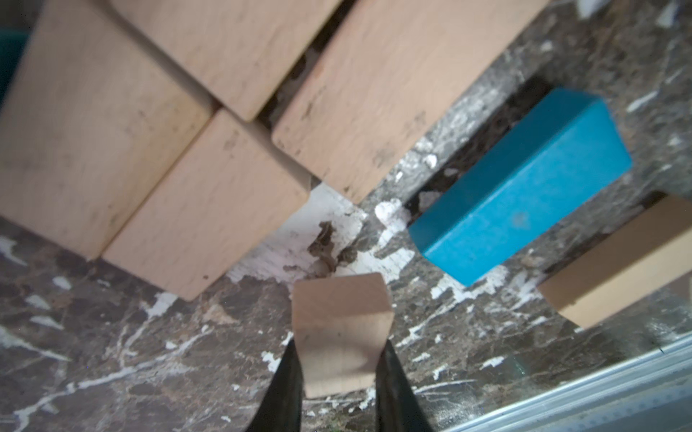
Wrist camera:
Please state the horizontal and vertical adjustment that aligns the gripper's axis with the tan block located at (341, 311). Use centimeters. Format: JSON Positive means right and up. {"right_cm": 0.1, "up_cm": 3.2}
